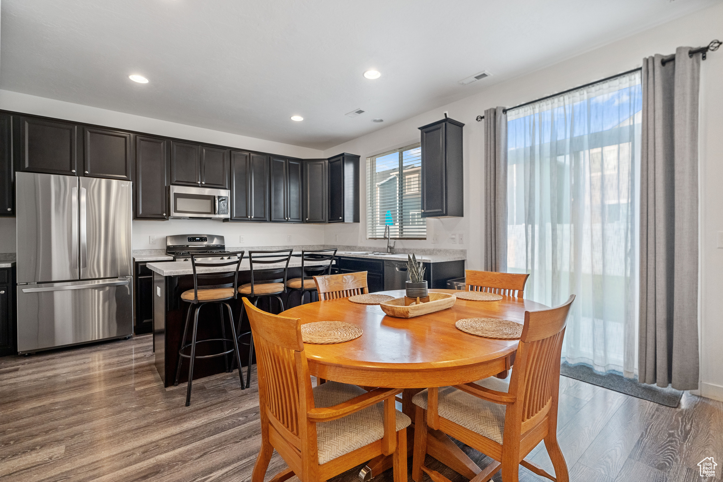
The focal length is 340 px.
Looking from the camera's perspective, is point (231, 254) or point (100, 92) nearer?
point (231, 254)

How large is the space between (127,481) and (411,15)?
10.5 feet

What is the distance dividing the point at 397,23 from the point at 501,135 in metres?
1.53

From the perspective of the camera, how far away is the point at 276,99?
382cm

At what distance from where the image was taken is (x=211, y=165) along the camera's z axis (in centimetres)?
462

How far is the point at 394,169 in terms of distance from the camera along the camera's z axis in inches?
189

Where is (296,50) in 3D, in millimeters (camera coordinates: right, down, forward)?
(-543, -1595, 2822)

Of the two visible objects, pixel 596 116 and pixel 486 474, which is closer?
pixel 486 474

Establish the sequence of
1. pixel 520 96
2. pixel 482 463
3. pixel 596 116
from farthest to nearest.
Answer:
pixel 520 96 > pixel 596 116 > pixel 482 463

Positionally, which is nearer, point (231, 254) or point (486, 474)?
point (486, 474)

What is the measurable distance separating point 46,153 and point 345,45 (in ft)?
10.9

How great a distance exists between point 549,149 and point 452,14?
4.80 ft

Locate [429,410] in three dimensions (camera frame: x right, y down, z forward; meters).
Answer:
(0.28, 0.69, 1.38)

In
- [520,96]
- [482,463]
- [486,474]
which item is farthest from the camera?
[520,96]

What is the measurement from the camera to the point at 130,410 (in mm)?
2197

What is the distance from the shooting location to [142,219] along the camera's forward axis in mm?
4141

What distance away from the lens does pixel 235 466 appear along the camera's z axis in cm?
166

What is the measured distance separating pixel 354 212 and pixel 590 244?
3.30 m

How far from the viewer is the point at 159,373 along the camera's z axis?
2777mm

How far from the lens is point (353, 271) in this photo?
4.38m

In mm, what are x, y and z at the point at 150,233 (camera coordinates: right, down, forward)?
(-2783, -98, 4441)

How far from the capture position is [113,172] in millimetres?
3918

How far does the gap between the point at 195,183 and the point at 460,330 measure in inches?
166
